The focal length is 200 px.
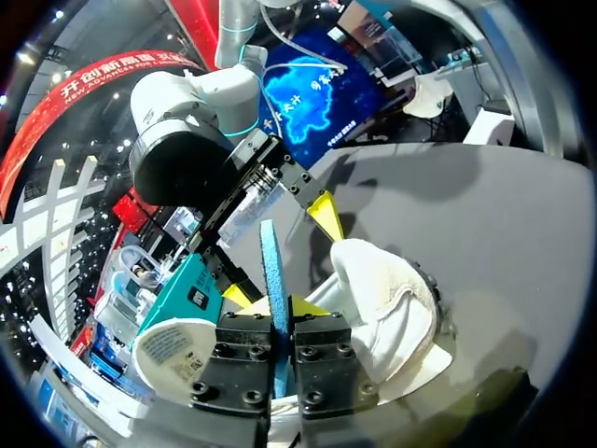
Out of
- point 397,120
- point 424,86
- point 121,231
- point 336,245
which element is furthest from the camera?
point 121,231

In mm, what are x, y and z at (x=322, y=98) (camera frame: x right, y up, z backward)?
(353, 1447, -1946)

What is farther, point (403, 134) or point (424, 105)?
point (403, 134)

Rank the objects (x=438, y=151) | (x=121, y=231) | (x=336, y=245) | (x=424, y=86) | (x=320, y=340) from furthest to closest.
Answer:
(x=121, y=231), (x=424, y=86), (x=438, y=151), (x=336, y=245), (x=320, y=340)

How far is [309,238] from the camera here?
40.5 cm

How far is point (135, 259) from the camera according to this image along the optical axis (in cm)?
405.5

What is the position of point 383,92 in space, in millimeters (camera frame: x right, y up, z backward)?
(1236, 1752, -2018)

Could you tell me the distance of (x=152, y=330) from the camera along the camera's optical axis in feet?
0.285

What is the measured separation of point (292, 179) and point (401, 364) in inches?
5.60

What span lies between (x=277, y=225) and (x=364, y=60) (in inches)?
175.33

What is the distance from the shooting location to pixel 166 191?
13.2cm

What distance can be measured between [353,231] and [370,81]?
8.656ft

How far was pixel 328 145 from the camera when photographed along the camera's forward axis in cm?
216.5

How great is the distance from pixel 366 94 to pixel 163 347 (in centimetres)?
275.1

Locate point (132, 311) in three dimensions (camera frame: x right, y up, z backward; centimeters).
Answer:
(-385.3, -213.2, -326.4)

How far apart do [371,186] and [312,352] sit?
0.357 metres

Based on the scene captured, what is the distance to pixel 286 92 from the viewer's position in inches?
73.43

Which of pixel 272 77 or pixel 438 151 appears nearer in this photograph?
pixel 438 151

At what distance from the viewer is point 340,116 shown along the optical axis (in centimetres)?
205.1

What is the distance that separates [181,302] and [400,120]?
3492 millimetres

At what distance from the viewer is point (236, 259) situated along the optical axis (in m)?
0.715

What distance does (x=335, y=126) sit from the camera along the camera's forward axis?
209.3 centimetres

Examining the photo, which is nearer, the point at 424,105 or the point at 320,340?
the point at 320,340
